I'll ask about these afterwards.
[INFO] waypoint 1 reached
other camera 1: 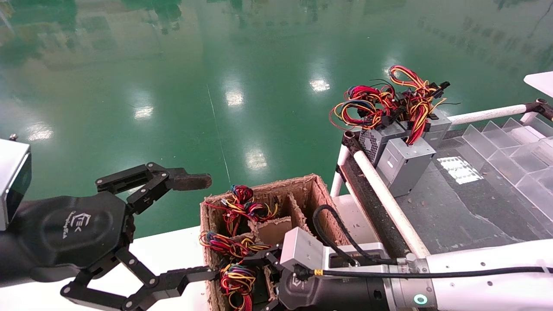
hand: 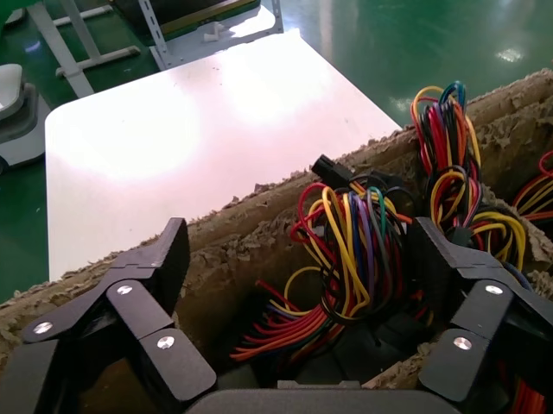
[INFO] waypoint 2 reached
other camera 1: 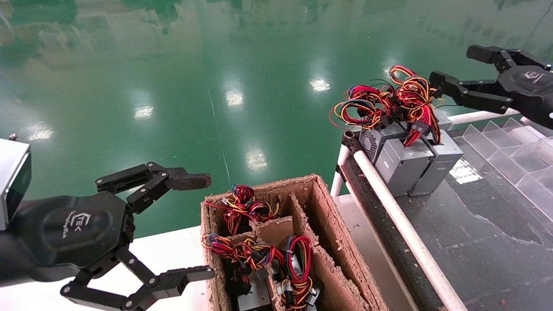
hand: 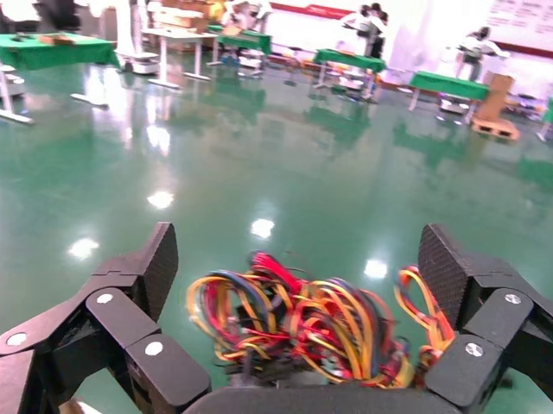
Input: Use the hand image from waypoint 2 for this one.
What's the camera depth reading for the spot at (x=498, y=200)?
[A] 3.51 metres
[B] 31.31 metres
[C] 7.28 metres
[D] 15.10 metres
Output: [A] 3.51 metres
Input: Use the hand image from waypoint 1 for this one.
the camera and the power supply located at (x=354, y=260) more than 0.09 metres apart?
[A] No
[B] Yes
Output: [B] Yes
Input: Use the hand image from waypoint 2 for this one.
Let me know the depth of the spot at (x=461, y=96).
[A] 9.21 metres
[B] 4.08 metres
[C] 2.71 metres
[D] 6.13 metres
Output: [D] 6.13 metres
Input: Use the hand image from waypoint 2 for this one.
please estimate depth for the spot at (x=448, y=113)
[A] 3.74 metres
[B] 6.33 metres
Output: [B] 6.33 metres
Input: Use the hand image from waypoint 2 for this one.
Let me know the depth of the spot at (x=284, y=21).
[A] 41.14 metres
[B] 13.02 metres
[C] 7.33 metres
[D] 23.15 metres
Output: [C] 7.33 metres
